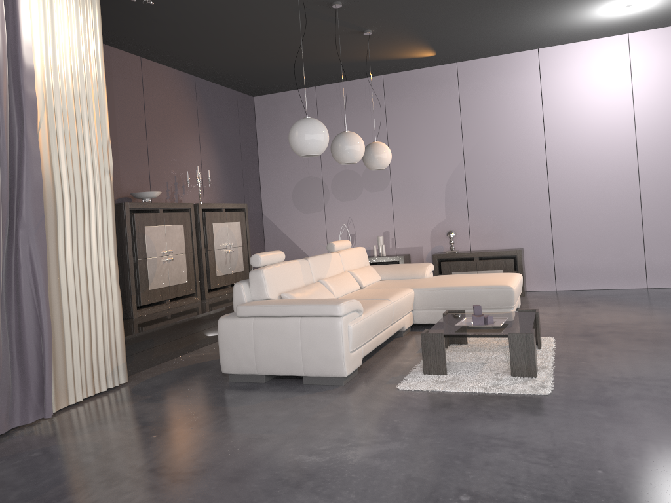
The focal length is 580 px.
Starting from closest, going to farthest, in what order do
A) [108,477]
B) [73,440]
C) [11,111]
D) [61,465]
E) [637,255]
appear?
1. [108,477]
2. [61,465]
3. [73,440]
4. [11,111]
5. [637,255]

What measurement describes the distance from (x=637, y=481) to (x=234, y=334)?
254 centimetres

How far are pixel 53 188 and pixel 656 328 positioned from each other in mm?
4614

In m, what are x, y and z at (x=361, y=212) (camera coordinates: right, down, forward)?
(0.36, -0.14, 8.05)

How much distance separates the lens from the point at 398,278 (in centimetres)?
603

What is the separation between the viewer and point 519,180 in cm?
728

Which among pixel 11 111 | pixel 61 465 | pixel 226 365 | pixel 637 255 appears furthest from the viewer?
pixel 637 255

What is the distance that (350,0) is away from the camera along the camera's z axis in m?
5.14

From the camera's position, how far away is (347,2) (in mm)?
5200

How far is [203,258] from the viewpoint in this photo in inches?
254

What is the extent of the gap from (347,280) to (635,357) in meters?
2.39

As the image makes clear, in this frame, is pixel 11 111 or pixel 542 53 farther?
pixel 542 53

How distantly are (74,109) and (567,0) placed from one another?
4516 millimetres

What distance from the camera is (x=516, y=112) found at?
7.28 metres

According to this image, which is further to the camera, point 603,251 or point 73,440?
point 603,251

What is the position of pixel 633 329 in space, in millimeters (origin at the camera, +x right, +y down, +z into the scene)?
(2414, 865, 4693)

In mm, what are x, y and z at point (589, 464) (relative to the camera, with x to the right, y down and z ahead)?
(1016, 968, 2322)

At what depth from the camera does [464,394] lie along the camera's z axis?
3.34 meters

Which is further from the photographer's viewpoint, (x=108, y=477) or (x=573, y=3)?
(x=573, y=3)

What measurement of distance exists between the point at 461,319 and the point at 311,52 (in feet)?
12.3

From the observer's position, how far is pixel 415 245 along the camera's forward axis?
779 centimetres

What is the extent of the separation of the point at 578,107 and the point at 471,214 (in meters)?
1.81

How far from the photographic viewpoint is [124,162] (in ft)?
19.5
